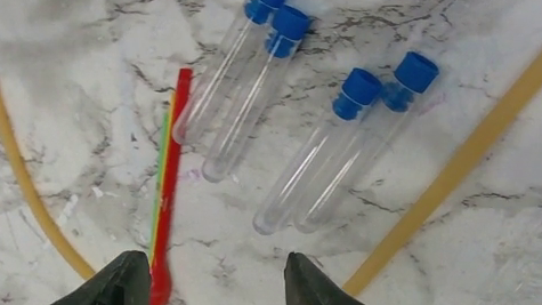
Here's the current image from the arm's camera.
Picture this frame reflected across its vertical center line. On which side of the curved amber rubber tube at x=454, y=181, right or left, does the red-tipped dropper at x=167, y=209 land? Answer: right
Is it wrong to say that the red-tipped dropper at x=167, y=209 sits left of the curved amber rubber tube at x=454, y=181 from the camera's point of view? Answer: no
